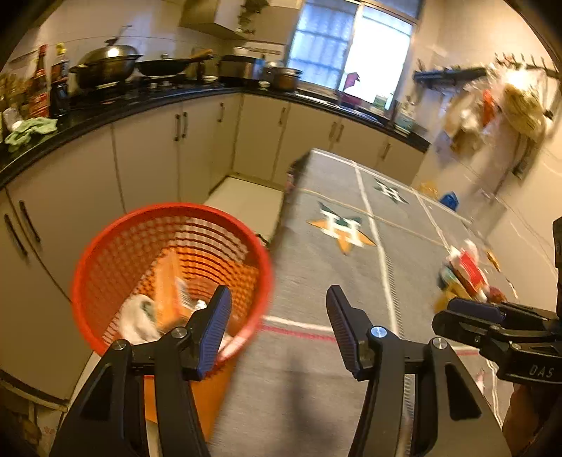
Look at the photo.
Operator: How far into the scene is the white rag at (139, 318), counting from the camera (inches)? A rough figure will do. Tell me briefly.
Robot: The white rag at (139, 318) sits 8 inches from the camera.
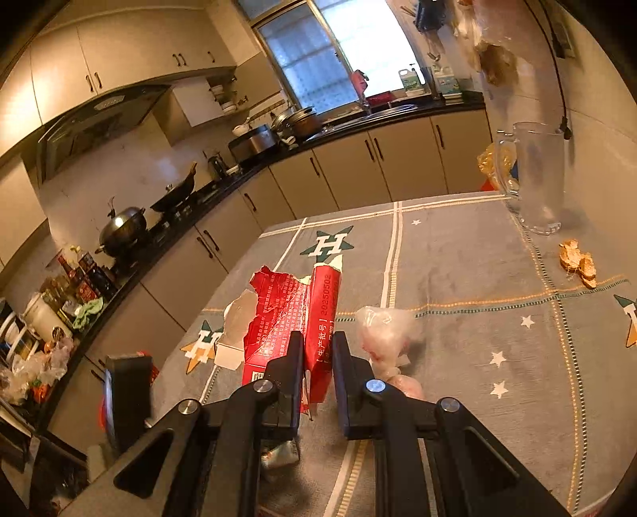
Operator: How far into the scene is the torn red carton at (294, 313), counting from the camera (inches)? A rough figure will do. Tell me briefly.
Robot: The torn red carton at (294, 313) sits 6 inches from the camera.
